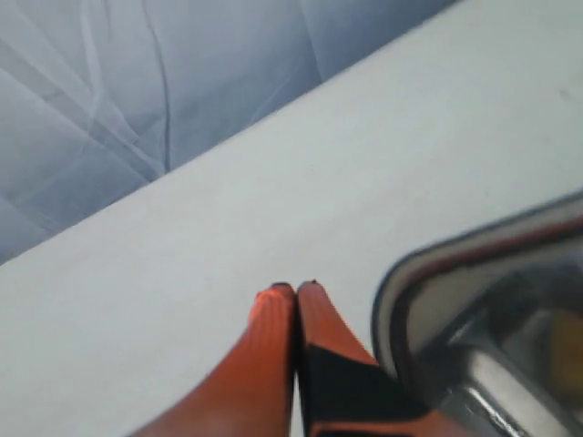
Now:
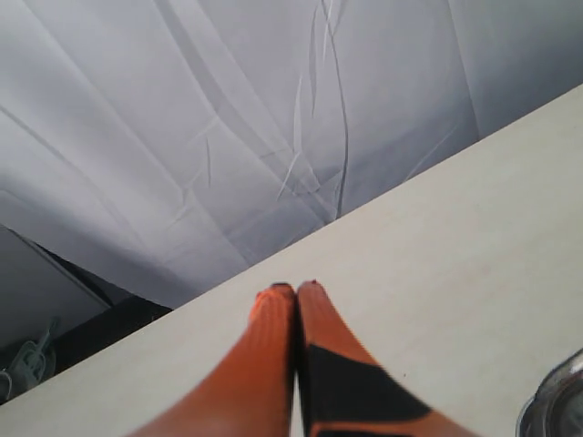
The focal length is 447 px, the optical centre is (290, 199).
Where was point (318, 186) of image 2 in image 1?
[135, 137]
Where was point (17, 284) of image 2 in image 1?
out of view
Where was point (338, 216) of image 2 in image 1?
[165, 173]
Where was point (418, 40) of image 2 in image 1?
out of view
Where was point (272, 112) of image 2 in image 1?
[53, 36]
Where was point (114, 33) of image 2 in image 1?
out of view
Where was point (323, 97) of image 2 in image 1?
[126, 21]
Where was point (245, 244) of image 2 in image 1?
[41, 211]
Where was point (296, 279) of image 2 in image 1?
[95, 256]
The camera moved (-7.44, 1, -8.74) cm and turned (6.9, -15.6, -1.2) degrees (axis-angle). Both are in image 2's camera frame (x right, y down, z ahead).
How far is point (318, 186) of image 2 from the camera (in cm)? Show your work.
Same point in image 1: (135, 137)
Lens distortion: small
Without the rotation = (135, 137) rotated by (-6.9, 15.6, 1.2) degrees = (264, 192)
Shift in x = 264 - 318 = -54 px
Pixels from centre = 264 - 290 = -26 px
Depth = (focal length * move right - pixels from centre * move ahead) / shift = (447 * (-7.44) - (-26) * (-8.74)) / (-54) = (-3325.68 - 227.24) / (-54) = -3552.92 / (-54) = 65.8 cm
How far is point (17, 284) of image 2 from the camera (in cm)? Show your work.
Same point in image 1: out of view, so can't triangulate
Depth ~ 100.6 cm
